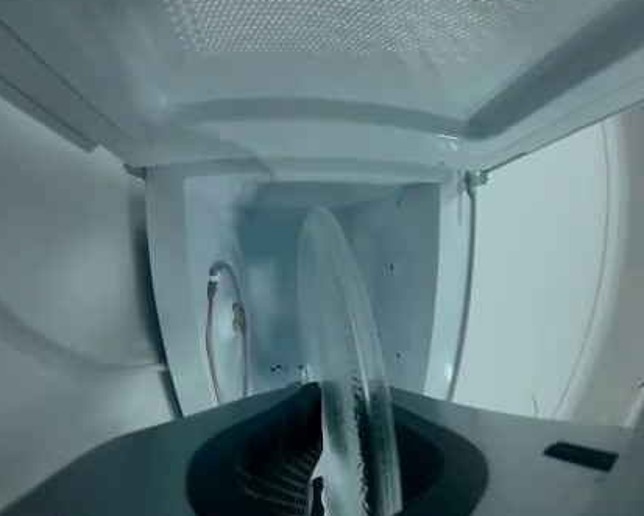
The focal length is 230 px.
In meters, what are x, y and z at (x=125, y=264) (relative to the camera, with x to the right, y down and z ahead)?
(-0.136, 0.003, 0.136)

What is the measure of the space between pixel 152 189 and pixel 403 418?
0.615 feet

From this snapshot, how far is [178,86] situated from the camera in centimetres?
7.0

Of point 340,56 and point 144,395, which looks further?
point 144,395

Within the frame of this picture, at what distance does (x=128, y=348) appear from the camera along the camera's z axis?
0.129 meters

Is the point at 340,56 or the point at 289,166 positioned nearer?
the point at 340,56

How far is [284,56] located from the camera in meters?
0.066

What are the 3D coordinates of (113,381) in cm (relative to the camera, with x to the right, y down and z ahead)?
(-13.3, 7.6, 10.8)

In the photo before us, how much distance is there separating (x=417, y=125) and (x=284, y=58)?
2.90 inches

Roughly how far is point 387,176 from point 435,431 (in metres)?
0.154

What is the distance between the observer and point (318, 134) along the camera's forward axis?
0.117 metres

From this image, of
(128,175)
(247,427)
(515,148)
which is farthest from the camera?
(128,175)

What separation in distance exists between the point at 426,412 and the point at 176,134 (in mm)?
162

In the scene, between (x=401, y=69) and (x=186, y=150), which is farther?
(x=186, y=150)

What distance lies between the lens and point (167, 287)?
145 millimetres

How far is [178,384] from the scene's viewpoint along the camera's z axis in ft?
0.495

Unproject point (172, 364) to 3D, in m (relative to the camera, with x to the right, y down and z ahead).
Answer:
(-0.113, 0.078, 0.149)

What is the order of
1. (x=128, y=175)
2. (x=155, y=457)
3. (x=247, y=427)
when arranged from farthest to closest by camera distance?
1. (x=128, y=175)
2. (x=247, y=427)
3. (x=155, y=457)

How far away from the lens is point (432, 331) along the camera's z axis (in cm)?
17.8

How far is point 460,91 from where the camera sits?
8.0cm

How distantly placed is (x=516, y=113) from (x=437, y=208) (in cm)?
8.8

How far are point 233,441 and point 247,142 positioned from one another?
133 millimetres

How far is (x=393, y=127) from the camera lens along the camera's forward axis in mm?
110
